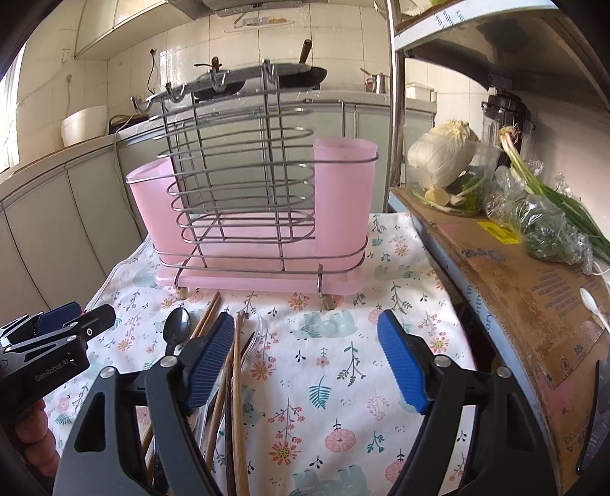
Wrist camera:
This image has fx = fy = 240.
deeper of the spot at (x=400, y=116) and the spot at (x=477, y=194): the spot at (x=400, y=116)
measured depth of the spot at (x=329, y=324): 23.6 cm
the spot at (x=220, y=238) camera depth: 30.6 cm
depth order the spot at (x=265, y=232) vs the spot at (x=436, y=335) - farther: the spot at (x=265, y=232)
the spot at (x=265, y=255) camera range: 26.9 cm
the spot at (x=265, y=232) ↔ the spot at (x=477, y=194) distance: 39.7 cm
